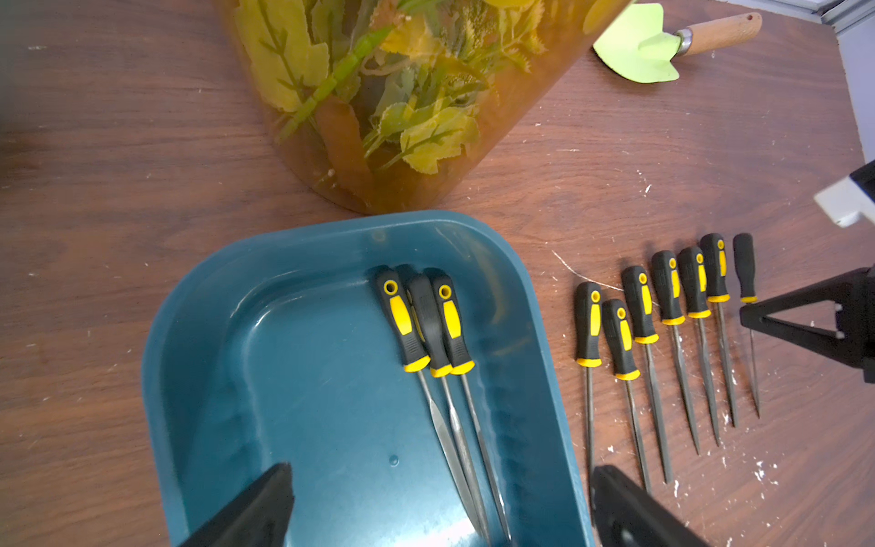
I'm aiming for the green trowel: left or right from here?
right
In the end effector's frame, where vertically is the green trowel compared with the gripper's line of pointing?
up: 15.3 cm
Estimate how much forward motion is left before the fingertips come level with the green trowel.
30.8 cm
